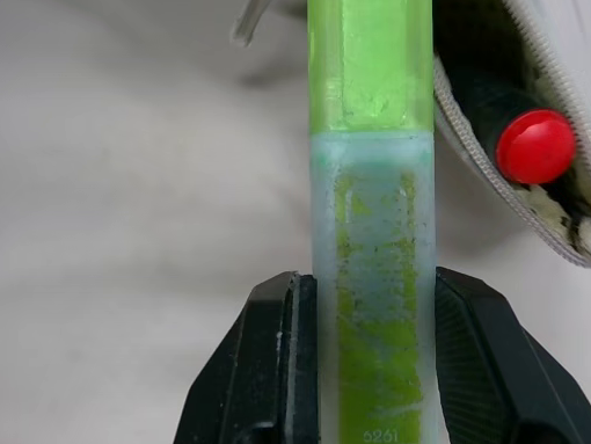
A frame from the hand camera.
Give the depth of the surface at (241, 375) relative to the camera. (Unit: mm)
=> approx. 63 mm
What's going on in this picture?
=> A dark two-fingered gripper holds a worn green and whitish translucent stick-like object above a pale surface, beside an open zippered pouch.
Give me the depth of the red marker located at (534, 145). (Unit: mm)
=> approx. 136 mm
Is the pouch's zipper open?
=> Yes, the zipper is open.
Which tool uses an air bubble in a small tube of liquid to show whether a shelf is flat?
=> A spirit level
